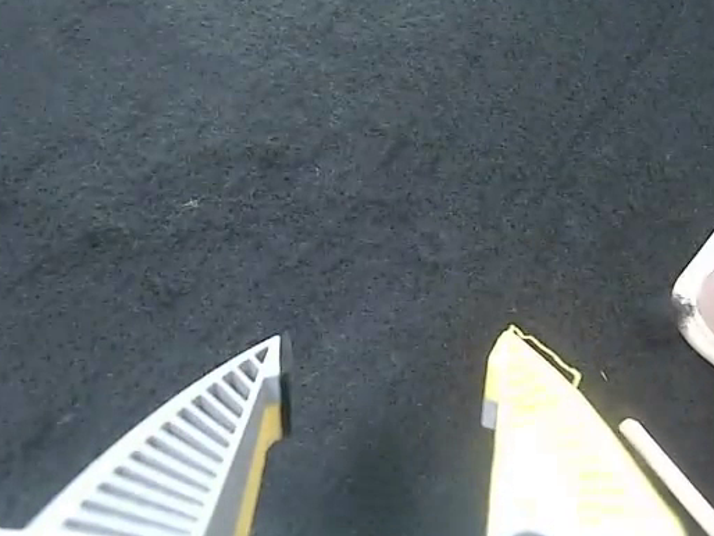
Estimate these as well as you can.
### Which of the spot at pixel <160, 90> and the spot at pixel <143, 464> is the camera farther from? Format: JSON
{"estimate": "spot at pixel <160, 90>"}

### Range to the spot at pixel <268, 79>? In centimeters, please. Format: JSON
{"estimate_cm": 22.3}

### Measure how far the spot at pixel <143, 464> and the spot at pixel <374, 195> are from each other. In centimeters, please. Format: JSON
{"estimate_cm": 13.4}

